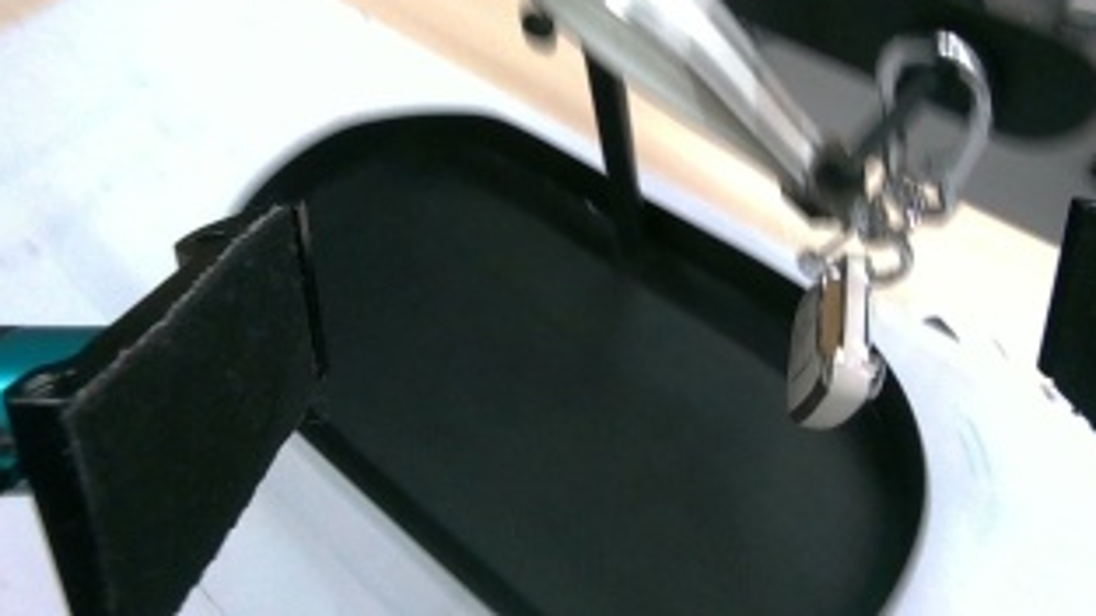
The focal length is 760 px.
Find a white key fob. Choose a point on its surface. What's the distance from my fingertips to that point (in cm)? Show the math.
Where the fingertips would meet: pixel (658, 242), depth ≈ 11.2 cm
White key fob: pixel (838, 365), depth ≈ 17.2 cm
Ahead = object depth − fingertip depth = 17.2 − 11.2 = 6.0 cm
Right of the fingertips ≈ 4.6 cm
Down from the fingertips ≈ 3.1 cm
Straight-line distance = √(ahead² + right² + down²) = √(6.0² + 4.6² + 3.1²) = 8.2 cm
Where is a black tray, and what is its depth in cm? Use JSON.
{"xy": [551, 411], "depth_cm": 29.3}
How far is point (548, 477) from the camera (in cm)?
27.7
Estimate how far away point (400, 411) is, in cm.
29.7
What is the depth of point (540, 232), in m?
0.345
